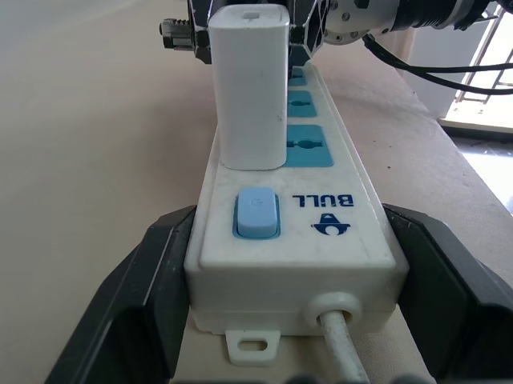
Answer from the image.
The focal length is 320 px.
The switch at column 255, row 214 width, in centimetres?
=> 1.2 centimetres
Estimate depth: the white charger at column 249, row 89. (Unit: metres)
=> 0.092 metres
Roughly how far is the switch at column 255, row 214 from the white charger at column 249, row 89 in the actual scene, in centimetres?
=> 3.7 centimetres
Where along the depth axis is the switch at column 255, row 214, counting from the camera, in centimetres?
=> 8.6 centimetres
